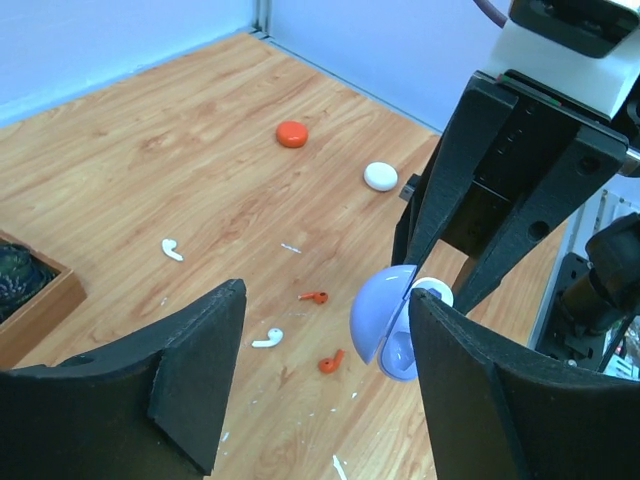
Prompt: Of the spot at pixel (303,238) and the spot at pixel (122,390), which is a longer way from the camera?
Response: The spot at pixel (303,238) is further away.

Prompt: Find the depth of the spot at pixel (484,438). [mm]
Response: The camera is 72 mm from the spot at pixel (484,438).

Prompt: Judge whether the spot at pixel (213,119) lies more than 200 mm away from the camera. Write 1 for yes and 0 for no.
Response: 1

